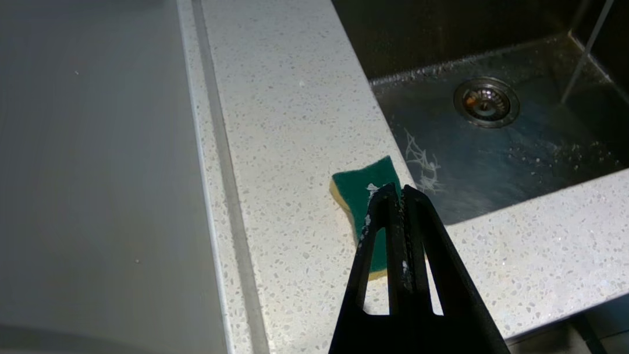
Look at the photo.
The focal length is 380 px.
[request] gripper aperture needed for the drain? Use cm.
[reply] roughly 11.1 centimetres
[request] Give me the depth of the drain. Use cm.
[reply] roughly 65.5 centimetres
